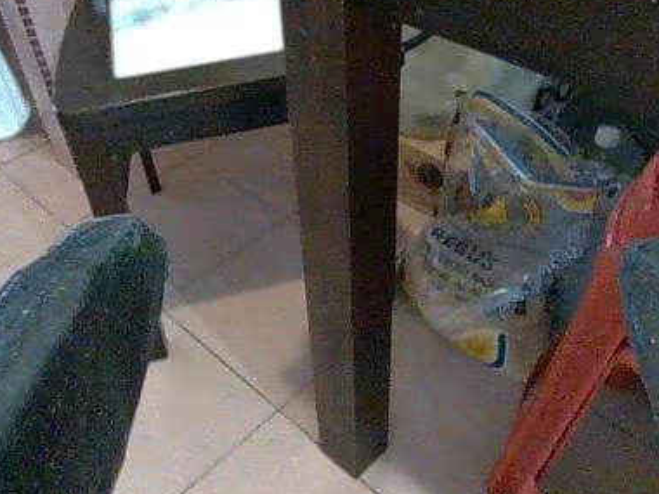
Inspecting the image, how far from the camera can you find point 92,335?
0.076 meters

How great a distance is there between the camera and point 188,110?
0.771 m

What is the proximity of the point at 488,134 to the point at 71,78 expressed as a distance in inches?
19.11

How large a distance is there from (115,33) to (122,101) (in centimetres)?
16.9

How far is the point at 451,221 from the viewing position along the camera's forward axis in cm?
91.4

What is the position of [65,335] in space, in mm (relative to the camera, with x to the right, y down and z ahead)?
(-26, 9, 70)

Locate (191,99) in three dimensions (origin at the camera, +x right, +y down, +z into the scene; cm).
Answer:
(-15.0, -16.1, 76.3)

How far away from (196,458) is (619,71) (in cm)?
73.9

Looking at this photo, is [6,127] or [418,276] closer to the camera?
[418,276]

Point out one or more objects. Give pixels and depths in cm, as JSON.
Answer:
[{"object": "printed bag", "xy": [508, 252], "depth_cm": 86.9}]

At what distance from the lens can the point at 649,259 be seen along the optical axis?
0.094 m

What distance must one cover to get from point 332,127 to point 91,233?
1.419 feet

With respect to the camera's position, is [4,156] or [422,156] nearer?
[422,156]

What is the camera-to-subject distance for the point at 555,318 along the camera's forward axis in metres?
0.953

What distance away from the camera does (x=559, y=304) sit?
3.063ft

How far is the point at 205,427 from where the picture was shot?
93.7 centimetres

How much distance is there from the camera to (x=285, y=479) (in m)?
0.884

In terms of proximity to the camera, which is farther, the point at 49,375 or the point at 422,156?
the point at 422,156
